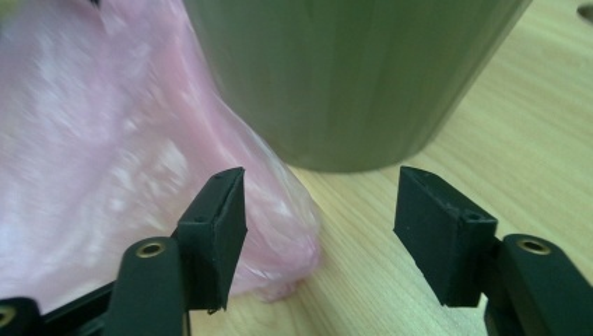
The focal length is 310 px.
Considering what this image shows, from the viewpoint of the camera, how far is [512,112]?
210mm

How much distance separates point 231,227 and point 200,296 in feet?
0.06

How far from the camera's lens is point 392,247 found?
0.15 meters

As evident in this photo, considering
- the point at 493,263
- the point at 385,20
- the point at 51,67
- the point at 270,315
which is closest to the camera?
the point at 493,263

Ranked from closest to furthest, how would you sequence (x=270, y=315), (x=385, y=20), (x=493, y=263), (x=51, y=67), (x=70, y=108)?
1. (x=493, y=263)
2. (x=385, y=20)
3. (x=270, y=315)
4. (x=70, y=108)
5. (x=51, y=67)

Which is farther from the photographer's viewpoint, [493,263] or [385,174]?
[385,174]

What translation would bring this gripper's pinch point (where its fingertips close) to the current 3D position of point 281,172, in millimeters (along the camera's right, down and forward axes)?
(-17, -4, 65)

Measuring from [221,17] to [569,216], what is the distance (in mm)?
202

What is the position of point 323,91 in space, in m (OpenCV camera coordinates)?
(0.012, -0.032, 0.128)

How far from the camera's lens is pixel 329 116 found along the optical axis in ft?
0.46

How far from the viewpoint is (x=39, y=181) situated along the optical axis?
0.17m

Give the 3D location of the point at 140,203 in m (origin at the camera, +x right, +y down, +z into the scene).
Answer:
(-0.085, 0.020, 0.166)

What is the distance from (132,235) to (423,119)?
0.520ft

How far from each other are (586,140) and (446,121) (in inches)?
3.73

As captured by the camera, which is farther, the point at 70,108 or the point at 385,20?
the point at 70,108

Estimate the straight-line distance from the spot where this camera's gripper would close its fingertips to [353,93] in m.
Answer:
0.04

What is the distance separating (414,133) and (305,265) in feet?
0.29

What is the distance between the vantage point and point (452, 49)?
0.12 metres

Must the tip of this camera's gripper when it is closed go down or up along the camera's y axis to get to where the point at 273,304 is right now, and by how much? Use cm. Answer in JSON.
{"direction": "down", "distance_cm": 5.6}

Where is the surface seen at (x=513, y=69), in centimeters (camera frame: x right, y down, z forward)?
(17.3, -7.8, 23.9)

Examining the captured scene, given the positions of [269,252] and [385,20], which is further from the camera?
[269,252]

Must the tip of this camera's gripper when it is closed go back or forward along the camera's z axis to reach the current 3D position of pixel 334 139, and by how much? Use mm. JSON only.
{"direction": "forward", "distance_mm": 41}

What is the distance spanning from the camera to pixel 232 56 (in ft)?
0.43

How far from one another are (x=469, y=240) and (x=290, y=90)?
0.09 metres

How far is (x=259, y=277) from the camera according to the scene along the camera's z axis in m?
0.14

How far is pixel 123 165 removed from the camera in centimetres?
17.9

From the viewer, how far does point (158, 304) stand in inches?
1.99
